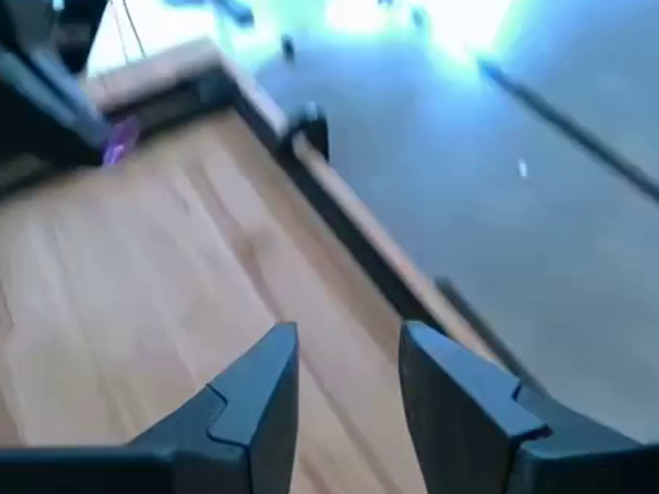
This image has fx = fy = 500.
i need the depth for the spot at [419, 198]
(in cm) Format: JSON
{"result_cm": 168.3}
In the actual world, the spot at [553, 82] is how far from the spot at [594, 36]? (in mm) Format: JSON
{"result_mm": 396}
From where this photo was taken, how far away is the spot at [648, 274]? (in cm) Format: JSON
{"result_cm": 150.7}
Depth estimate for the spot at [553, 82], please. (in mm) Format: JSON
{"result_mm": 2026}
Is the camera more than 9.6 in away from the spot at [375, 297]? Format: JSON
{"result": true}
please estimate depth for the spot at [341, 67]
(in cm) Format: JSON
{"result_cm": 210.4}
